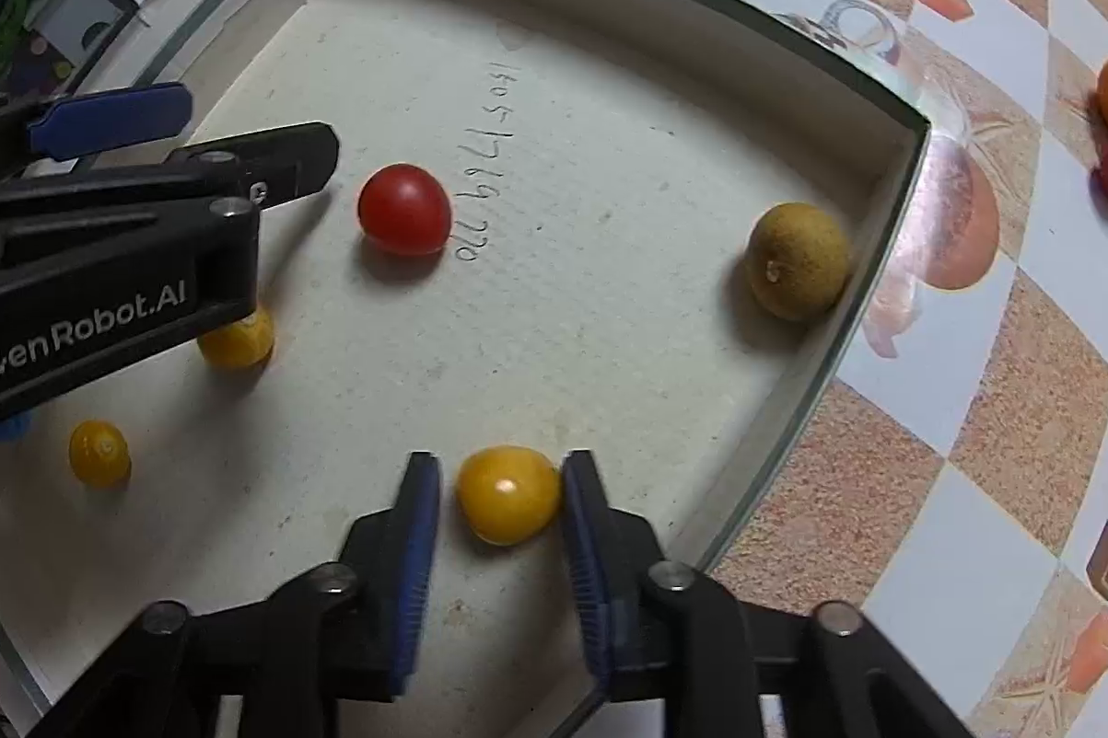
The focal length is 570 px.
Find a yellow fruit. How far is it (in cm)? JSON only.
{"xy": [509, 494], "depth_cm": 11.7}
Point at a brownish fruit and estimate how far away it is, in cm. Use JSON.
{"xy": [798, 262], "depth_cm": 11.0}
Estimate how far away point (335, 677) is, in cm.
6.4
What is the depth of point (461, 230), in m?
0.147
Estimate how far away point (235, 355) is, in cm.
13.8
